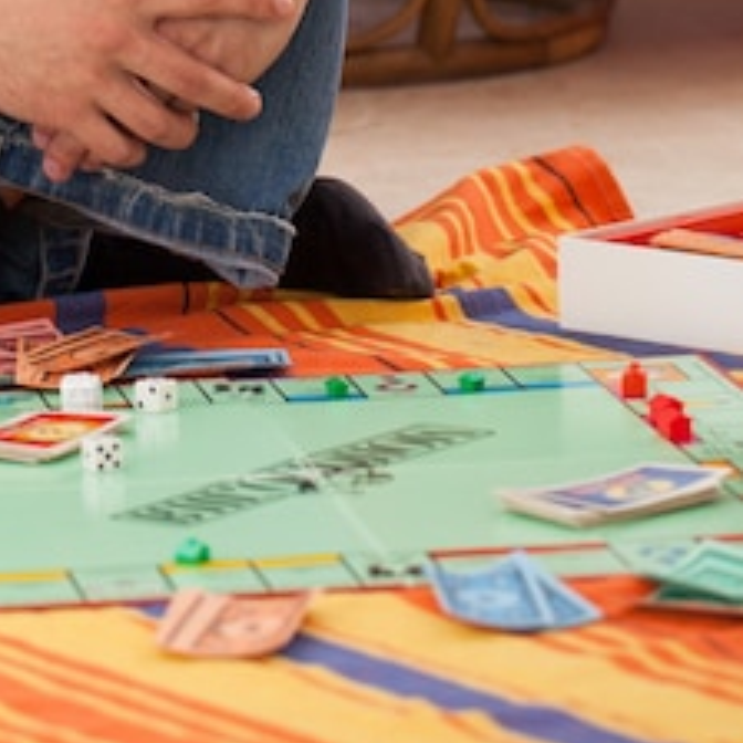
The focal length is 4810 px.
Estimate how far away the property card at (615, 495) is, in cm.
210.9
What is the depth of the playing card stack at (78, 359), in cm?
237.9
